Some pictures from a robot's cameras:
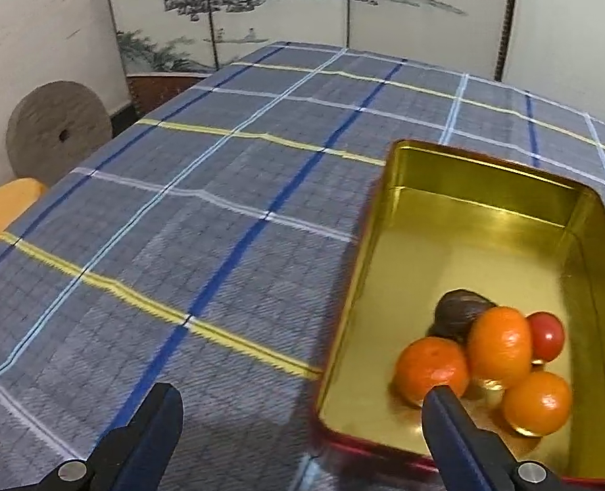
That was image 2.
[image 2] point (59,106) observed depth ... 1.286 m
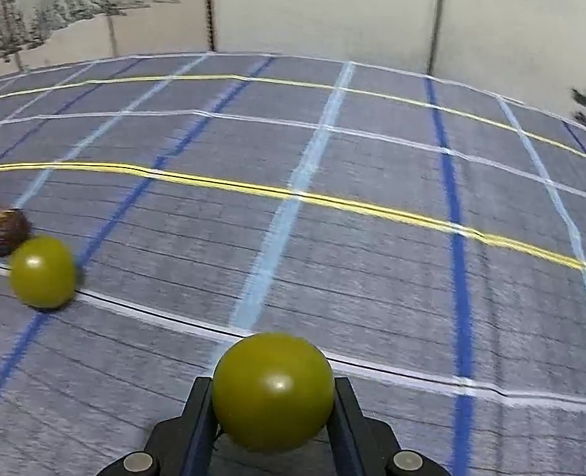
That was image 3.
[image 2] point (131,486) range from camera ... 0.067 m
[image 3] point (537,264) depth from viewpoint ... 0.210 m
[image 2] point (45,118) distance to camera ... 1.244 m
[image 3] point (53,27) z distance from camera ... 1.032 m
